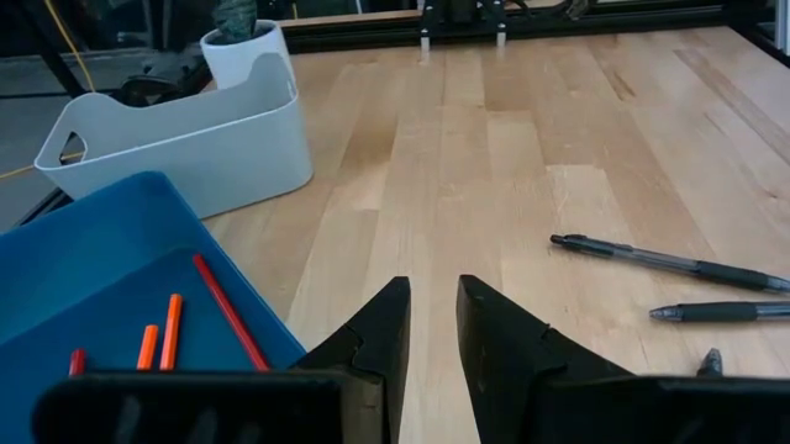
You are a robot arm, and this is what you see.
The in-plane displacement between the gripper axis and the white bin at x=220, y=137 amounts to 144 mm to the left and 16 mm up.
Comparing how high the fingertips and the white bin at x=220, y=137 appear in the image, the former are lower.
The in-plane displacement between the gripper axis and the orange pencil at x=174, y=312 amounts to 159 mm to the left and 88 mm down.
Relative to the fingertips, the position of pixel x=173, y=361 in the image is lower.
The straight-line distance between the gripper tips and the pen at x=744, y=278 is 241 mm.
